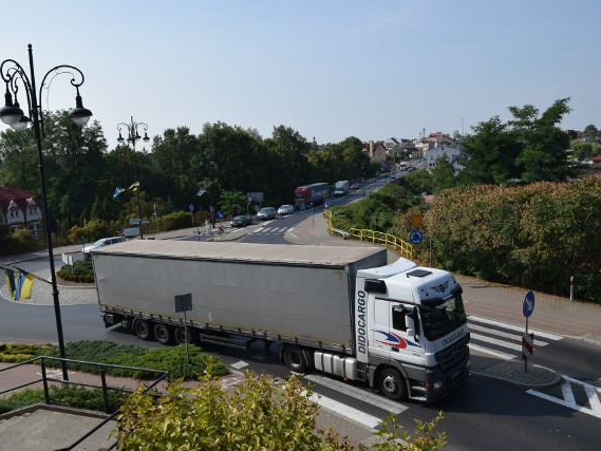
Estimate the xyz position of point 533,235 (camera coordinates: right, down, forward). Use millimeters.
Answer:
(9067, 370, 20567)

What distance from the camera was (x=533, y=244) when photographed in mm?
21007

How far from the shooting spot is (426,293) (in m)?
12.1

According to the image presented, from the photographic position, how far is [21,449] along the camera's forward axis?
9089 millimetres

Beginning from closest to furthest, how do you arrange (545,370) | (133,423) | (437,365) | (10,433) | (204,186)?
(133,423) → (10,433) → (437,365) → (545,370) → (204,186)

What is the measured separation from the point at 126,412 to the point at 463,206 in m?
21.1

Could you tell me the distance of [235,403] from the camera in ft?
16.8

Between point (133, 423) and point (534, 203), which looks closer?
point (133, 423)

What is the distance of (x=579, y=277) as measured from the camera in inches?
800

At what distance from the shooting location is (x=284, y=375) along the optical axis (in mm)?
14338

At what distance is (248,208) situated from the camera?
65.1 m

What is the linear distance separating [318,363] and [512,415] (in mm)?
4732

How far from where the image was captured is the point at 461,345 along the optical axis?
1268cm

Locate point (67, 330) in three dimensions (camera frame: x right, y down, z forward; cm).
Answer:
(-899, 402, 2005)

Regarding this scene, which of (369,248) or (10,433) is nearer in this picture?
(10,433)

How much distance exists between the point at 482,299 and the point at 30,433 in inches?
668

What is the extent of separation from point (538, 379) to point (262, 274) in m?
7.64

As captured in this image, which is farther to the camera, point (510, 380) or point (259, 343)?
point (259, 343)

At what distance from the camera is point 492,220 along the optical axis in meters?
22.3

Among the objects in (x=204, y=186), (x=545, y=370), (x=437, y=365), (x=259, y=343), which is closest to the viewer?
(x=437, y=365)

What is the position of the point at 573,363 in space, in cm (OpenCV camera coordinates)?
(758, 385, 1474)

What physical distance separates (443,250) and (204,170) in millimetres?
50353

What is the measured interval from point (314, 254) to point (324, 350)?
8.53 ft
